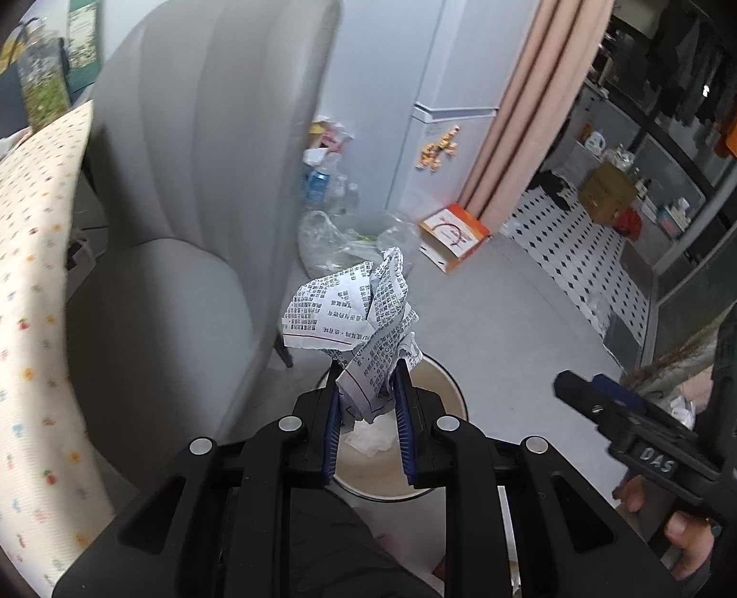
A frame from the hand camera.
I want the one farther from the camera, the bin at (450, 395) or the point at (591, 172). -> The point at (591, 172)
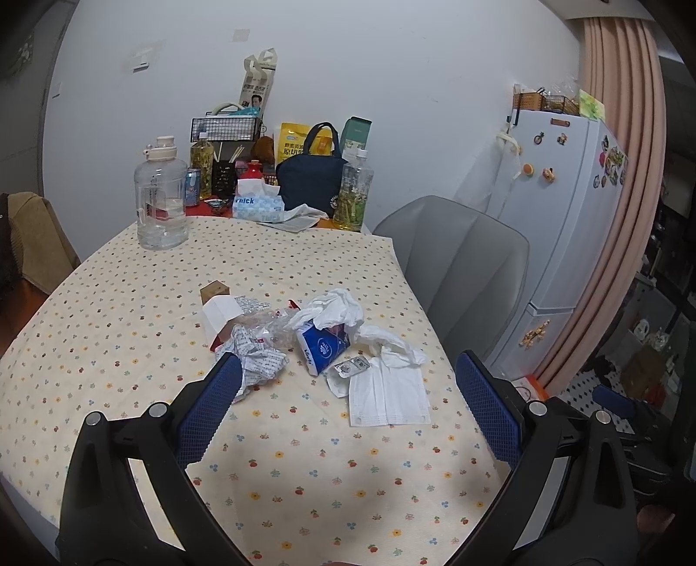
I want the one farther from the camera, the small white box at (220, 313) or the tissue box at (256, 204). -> The tissue box
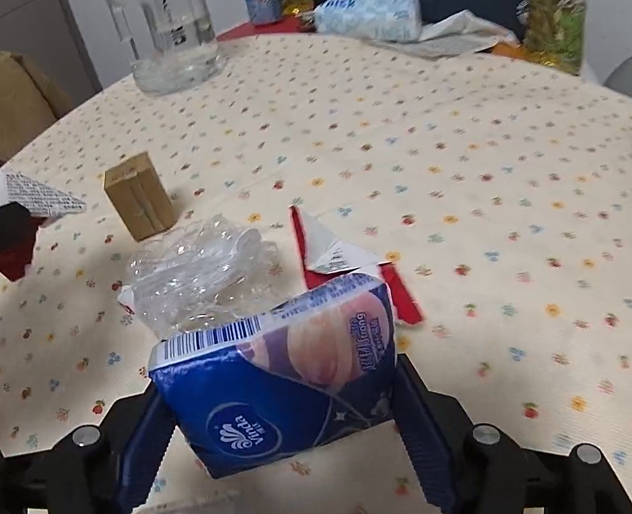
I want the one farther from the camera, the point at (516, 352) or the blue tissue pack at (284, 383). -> The point at (516, 352)
